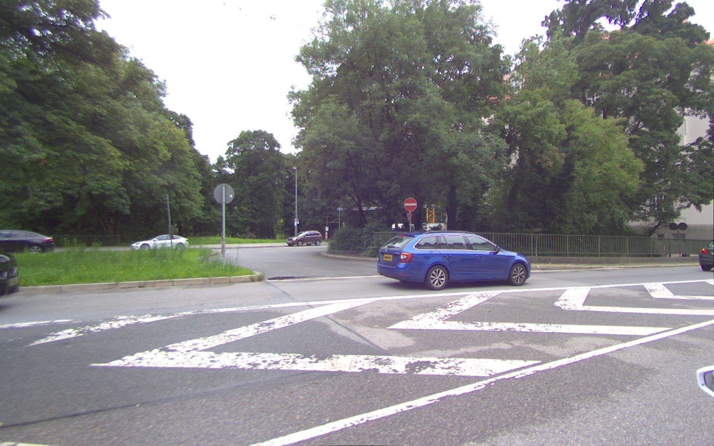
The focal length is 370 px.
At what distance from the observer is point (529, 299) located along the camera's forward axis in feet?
25.9

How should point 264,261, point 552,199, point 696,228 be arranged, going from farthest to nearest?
point 696,228 → point 552,199 → point 264,261

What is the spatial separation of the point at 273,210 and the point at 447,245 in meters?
63.2

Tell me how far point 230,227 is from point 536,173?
57.8 meters

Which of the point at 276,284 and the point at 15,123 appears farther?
the point at 15,123

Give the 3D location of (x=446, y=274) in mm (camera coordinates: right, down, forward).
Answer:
(2222, 1210, 9348)

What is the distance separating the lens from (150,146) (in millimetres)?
14916

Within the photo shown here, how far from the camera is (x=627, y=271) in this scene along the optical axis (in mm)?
14292

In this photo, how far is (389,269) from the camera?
8.75 m

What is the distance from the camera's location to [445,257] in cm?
929

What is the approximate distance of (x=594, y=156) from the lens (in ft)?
62.7

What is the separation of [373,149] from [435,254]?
30.7ft

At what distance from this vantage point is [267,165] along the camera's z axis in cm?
7082

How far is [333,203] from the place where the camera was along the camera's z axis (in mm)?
67523

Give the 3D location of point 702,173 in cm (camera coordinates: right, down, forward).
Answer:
(2350, -347, 2514)

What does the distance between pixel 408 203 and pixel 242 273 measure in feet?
28.7

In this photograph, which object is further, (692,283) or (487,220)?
(487,220)

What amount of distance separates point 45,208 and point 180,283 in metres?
37.1

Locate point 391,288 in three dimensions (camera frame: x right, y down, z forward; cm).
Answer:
(76, 146, 879)

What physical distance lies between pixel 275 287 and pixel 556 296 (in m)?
6.53

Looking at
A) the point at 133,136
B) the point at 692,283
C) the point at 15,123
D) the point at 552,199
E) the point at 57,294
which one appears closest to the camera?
the point at 57,294

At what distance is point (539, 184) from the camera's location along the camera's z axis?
24.5 meters

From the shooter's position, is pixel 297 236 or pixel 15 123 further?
pixel 297 236
